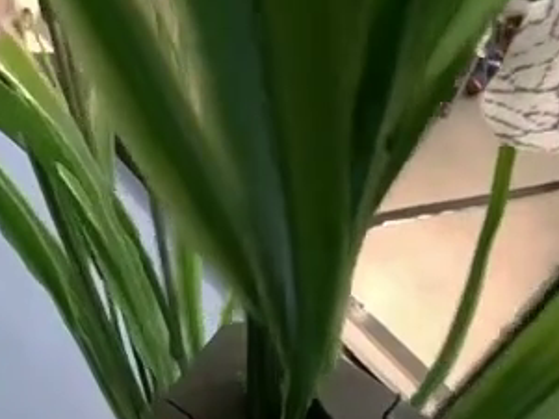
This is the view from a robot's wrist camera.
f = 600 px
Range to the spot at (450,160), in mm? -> 3267 mm
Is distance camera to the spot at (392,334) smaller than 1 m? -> no
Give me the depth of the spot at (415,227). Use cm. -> 251.5 cm
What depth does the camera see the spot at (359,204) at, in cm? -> 7.6 cm
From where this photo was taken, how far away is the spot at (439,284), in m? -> 2.203 m
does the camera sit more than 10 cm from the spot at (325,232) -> no
